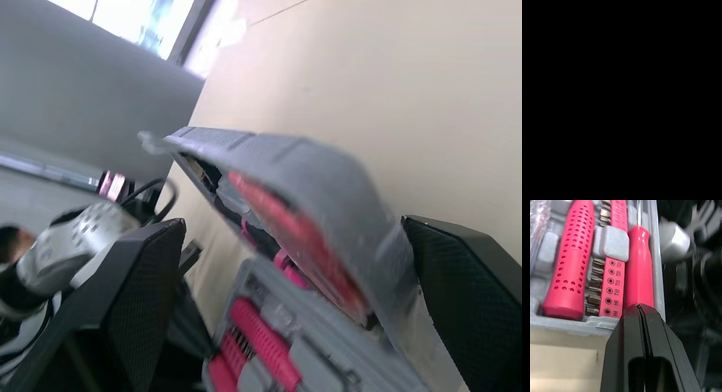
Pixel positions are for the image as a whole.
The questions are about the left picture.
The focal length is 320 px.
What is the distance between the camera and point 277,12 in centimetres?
45.2

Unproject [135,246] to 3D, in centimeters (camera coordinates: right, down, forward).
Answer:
(-2.8, 1.1, 7.1)

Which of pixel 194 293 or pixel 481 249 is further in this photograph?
pixel 194 293

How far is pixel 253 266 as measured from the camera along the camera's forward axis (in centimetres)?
28.3

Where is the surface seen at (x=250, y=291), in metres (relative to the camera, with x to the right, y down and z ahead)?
(-0.011, 0.083, 0.284)

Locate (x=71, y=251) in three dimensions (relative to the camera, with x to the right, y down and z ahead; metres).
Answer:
(-0.160, 0.046, 0.268)

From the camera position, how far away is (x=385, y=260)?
0.081m

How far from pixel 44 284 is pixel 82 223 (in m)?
0.075

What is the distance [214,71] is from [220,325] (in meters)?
0.510

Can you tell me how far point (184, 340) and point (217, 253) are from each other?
0.358 feet

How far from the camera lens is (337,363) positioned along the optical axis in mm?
182

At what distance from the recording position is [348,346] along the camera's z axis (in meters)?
0.174

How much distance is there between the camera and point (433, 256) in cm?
7.8

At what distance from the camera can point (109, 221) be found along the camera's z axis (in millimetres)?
276

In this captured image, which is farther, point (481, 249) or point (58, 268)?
point (58, 268)

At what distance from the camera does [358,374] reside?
0.546ft

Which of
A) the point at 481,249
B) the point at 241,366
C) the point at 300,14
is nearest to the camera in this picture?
the point at 481,249

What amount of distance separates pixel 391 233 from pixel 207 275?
0.330 metres

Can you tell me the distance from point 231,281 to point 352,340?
0.182 m

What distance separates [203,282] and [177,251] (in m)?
0.312

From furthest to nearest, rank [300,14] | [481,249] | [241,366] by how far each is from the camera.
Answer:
[300,14] > [241,366] > [481,249]

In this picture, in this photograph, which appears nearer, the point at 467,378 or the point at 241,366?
the point at 467,378

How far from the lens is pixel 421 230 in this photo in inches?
3.28
